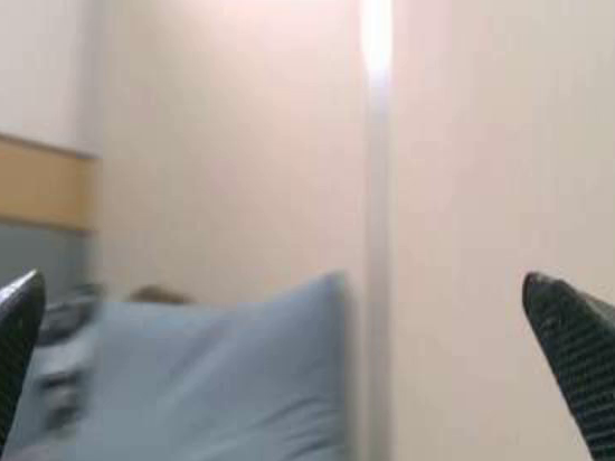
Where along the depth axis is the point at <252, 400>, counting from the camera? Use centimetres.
104.0
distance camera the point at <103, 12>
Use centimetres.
187.5
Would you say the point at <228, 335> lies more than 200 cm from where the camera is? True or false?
False.
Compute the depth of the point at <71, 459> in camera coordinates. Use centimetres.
110.8
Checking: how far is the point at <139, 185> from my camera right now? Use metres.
1.658
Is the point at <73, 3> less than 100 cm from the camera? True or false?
False.
